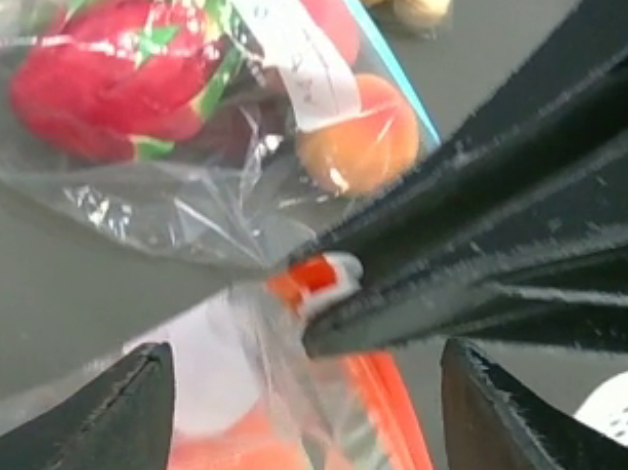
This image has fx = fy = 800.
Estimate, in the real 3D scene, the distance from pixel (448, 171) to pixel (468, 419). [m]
0.048
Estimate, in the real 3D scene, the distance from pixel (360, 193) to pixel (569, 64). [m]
0.349
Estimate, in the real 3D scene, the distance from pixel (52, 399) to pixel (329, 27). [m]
0.253
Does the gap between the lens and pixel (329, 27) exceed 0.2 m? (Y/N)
Y
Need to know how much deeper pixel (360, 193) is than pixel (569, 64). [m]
0.349
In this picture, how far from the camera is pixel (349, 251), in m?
0.160
